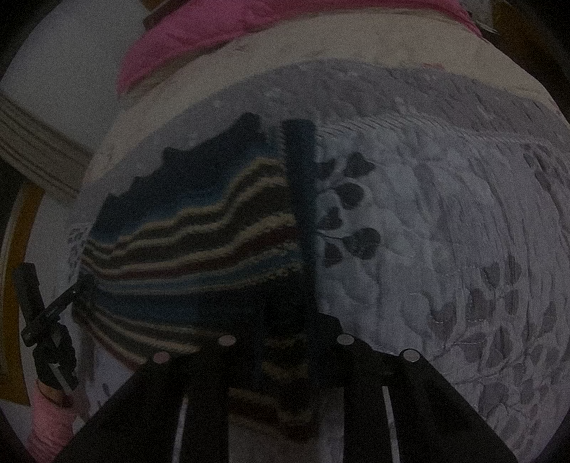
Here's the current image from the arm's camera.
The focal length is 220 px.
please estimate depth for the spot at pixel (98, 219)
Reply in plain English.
Roughly 0.331m from the viewpoint.

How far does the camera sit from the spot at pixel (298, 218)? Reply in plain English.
The depth is 0.146m.

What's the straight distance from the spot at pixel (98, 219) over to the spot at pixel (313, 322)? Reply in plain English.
Around 0.479m.

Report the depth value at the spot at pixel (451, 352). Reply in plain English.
That's 0.093m.

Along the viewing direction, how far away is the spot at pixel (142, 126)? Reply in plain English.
Depth: 0.392m.

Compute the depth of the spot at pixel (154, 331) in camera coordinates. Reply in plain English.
The camera is 0.173m from the spot at pixel (154, 331).

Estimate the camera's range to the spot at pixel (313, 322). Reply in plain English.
Somewhere near 0.089m.

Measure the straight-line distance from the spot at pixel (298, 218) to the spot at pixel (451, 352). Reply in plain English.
My estimate is 0.139m.

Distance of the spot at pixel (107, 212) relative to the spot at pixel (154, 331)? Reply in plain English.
About 0.296m, straight-line.

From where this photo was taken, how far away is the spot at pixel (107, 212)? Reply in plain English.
The camera is 0.314m from the spot at pixel (107, 212).

